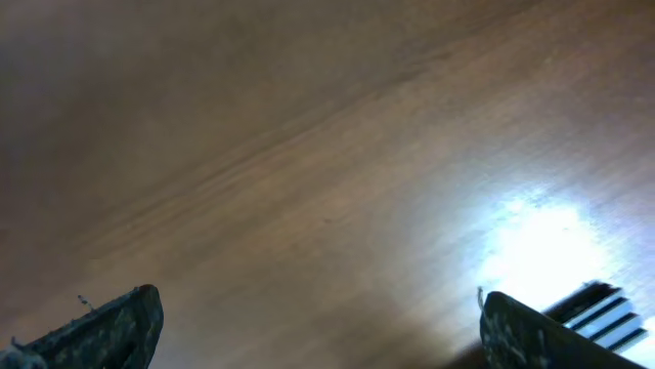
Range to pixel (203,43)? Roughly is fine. ~38 cm
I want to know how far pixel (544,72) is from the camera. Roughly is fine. ~39 cm
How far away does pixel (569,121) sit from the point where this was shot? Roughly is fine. ~39 cm
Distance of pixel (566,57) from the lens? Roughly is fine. ~39 cm
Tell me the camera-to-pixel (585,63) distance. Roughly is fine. ~39 cm
